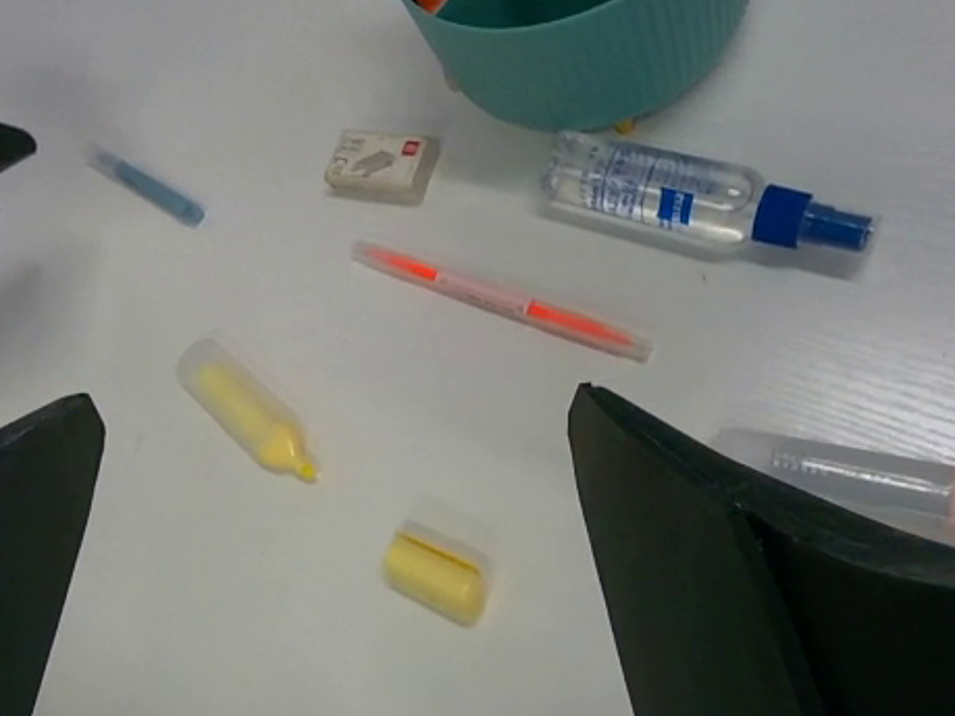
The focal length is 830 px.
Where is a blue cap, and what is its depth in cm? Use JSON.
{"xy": [789, 223], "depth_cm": 30.8}
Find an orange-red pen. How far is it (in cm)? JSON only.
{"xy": [512, 302], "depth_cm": 36.4}
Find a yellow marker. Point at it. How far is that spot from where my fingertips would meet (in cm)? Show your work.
Where the fingertips would meet: at (333, 410), depth ≈ 14.9 cm
Yellow marker: at (254, 417), depth ≈ 39.1 cm
Forward = object depth - fingertip depth = 39.1 - 14.9 = 24.2 cm
Right of the fingertips ≈ -4.6 cm
Down from the fingertips ≈ 3.5 cm
Straight-line distance = √(forward² + right² + down²) = √(24.2² + (-4.6)² + 3.5²) = 24.9 cm
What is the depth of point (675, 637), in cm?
10.1
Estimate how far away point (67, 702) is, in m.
0.390
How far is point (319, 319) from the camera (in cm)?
41.1
